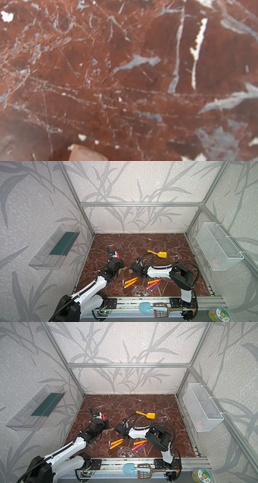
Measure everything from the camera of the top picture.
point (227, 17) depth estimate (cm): 12
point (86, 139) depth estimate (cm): 10
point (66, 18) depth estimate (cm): 10
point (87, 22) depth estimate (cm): 10
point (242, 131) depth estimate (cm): 12
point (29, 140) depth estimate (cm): 10
